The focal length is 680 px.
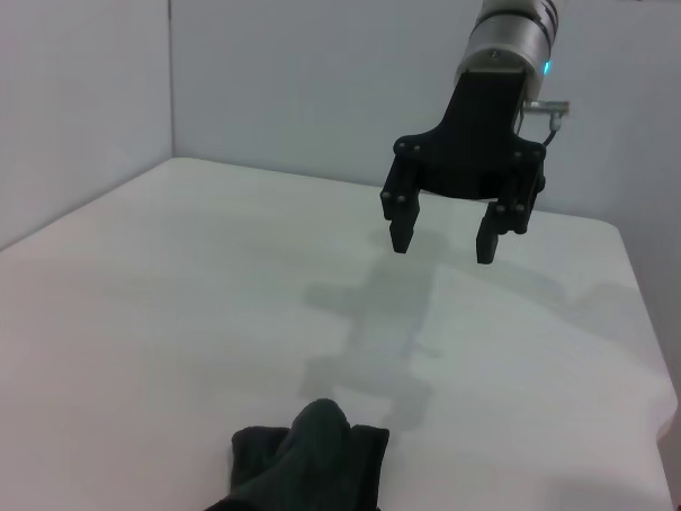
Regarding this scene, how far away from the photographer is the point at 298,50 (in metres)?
0.863

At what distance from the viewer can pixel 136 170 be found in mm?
867

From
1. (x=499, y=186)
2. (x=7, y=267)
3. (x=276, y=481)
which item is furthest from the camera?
(x=7, y=267)

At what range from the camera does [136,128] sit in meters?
0.849

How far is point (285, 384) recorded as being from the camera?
498mm

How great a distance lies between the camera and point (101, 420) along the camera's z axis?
44.7 centimetres

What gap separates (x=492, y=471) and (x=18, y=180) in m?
0.499

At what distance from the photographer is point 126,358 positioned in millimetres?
511

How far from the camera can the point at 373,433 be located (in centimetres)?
42.6

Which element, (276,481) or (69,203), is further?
(69,203)

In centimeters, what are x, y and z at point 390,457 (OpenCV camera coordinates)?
(3.1, 12.9, 43.7)

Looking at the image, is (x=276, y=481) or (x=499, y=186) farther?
(x=499, y=186)

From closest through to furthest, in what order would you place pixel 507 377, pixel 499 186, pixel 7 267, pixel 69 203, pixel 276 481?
pixel 276 481, pixel 499 186, pixel 507 377, pixel 7 267, pixel 69 203

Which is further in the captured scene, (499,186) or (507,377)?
(507,377)

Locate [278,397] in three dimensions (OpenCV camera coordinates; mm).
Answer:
(-44, 100, 484)

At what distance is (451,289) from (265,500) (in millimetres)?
356

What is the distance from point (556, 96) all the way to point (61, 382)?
2.062 feet

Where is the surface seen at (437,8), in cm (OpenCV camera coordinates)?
(11.3, -28.9, 80.5)

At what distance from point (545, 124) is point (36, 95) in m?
0.565

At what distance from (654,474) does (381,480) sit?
17.9 centimetres

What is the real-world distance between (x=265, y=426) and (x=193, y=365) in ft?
0.287

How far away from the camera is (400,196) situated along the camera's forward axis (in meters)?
0.430

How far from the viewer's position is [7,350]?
508 millimetres
